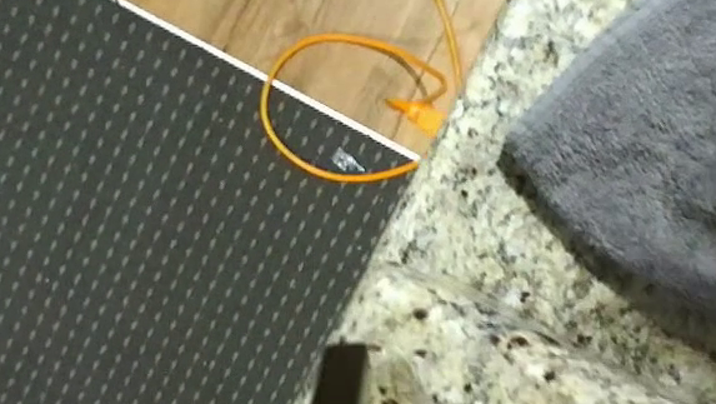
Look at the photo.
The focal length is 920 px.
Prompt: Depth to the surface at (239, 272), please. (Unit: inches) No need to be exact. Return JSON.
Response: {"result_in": 54}

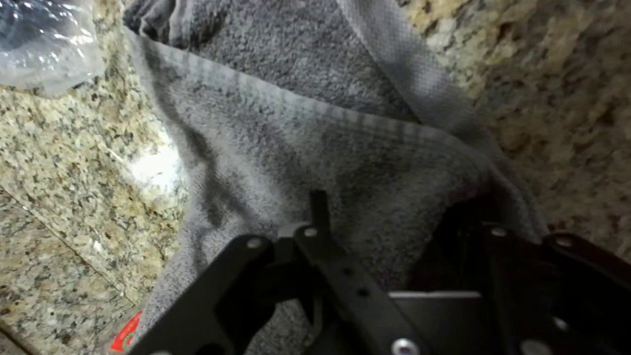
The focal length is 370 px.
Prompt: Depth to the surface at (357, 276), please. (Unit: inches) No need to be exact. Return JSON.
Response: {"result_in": 4}

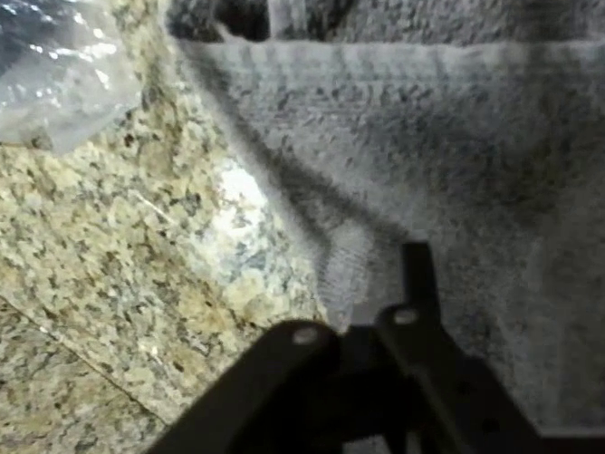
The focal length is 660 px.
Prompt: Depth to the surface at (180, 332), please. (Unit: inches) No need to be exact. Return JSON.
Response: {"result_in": 13}

